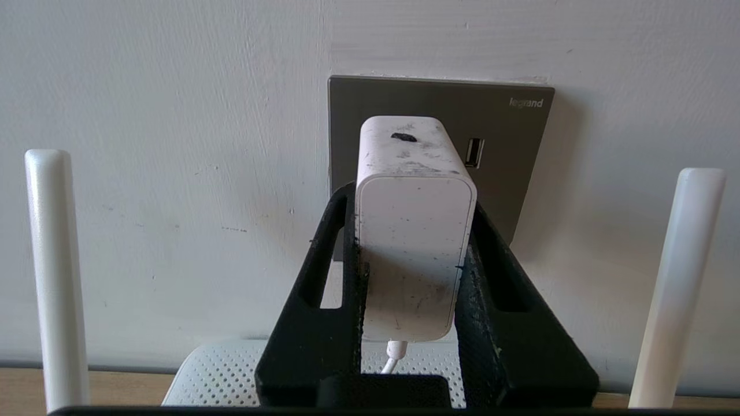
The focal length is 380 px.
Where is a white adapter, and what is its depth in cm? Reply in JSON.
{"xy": [414, 195], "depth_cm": 9.4}
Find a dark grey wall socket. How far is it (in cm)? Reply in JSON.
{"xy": [492, 114], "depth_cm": 16.4}
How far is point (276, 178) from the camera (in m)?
0.186
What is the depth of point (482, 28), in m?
0.154
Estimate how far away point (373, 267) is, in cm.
10.4
